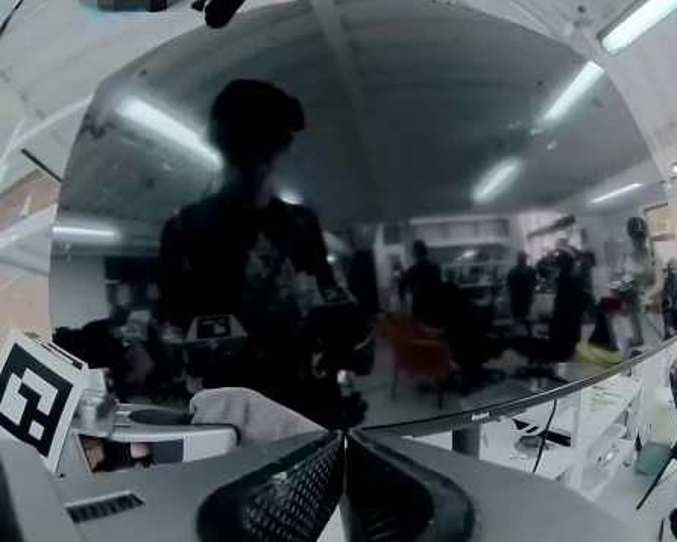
Which sits closer to the camera, pixel [352, 393] or pixel [447, 157], in this frame? Tell me briefly.
pixel [352, 393]
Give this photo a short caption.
A workroom reflected in a dark screen
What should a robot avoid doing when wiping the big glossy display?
Pressing hard or scratching it
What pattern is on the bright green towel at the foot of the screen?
The towel is grey, not bright green.
How far off is the point at [252, 415] from whoever took this picture, in cm? Tell me briefly.
Looks like 15.9 cm.
